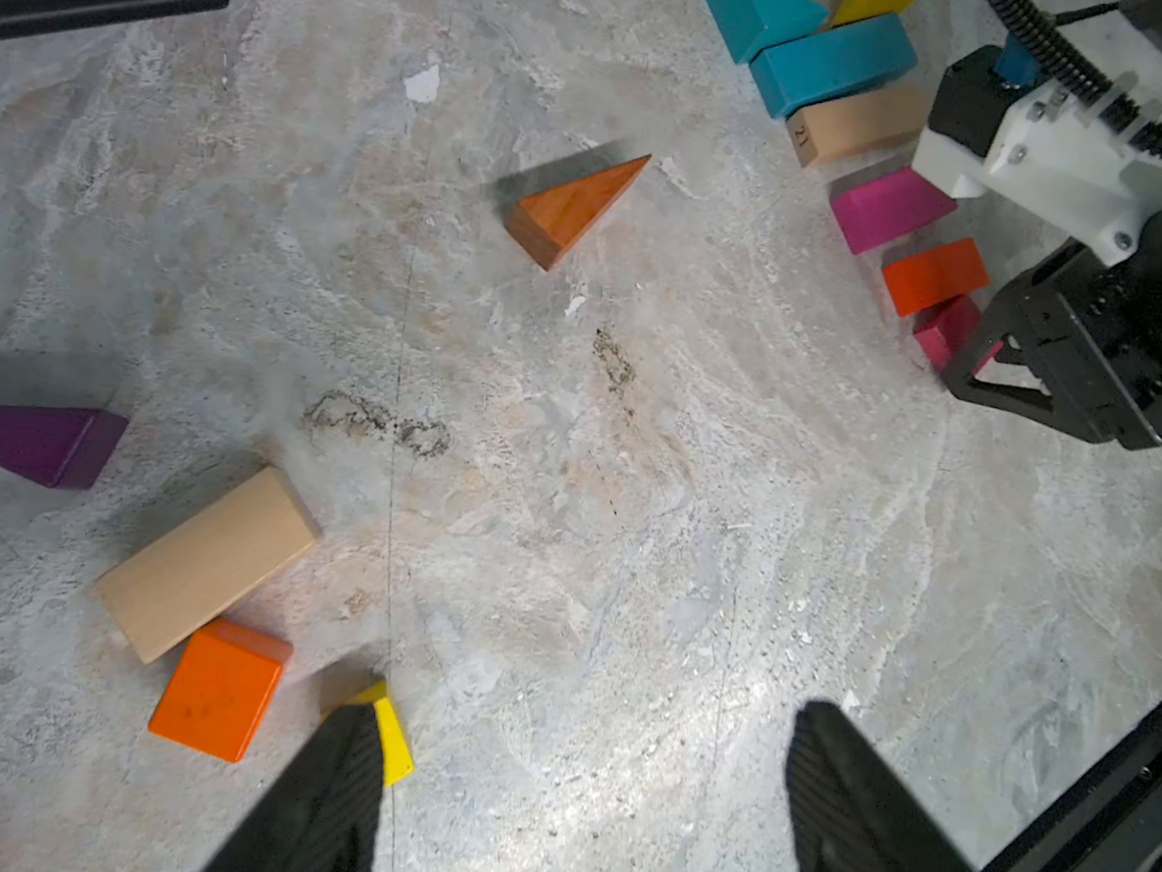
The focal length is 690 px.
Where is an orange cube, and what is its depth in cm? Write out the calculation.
Position in the image: (221, 687)
Endpoints: (177, 668), (266, 709)
Apparent span = sqrt((266 - 177)**2 + (709 - 668)**2) = 98 px
Real span ~ 2.9 cm
Distance from the camera = focal length * real span / apparent span = 690 * 2.9 / 98 = 20.4 cm
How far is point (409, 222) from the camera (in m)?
0.285
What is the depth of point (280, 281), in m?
0.267
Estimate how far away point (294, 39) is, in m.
0.286
